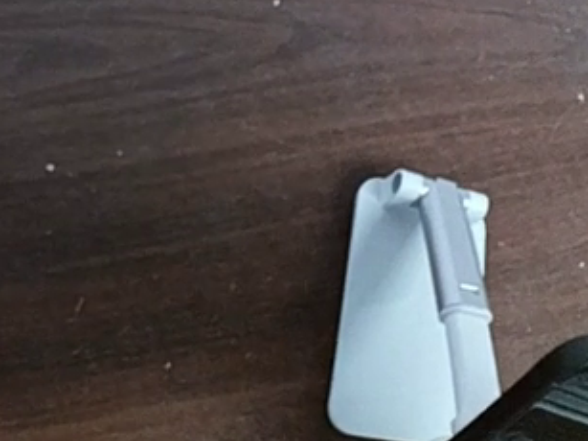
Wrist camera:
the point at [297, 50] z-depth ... 31cm.
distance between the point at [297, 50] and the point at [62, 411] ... 20cm.
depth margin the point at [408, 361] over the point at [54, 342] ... 4cm.
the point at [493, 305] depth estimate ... 29cm.
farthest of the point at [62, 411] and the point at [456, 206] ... The point at [456, 206].
